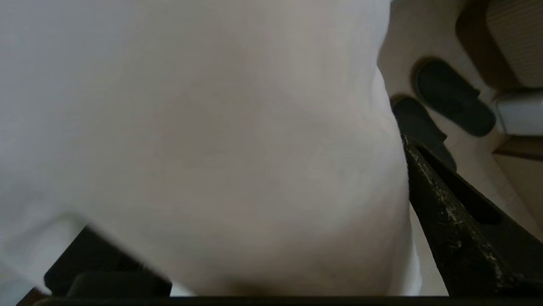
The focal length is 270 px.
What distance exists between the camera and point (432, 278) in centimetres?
83.3

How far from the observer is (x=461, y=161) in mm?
778

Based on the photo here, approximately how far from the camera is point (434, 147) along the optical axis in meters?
0.710

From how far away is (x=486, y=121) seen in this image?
2.434 feet

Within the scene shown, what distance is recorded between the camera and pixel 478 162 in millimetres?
784

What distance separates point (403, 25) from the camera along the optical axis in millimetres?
693

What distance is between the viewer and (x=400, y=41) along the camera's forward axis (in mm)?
701

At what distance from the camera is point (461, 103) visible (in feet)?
2.319

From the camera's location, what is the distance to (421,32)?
704 millimetres
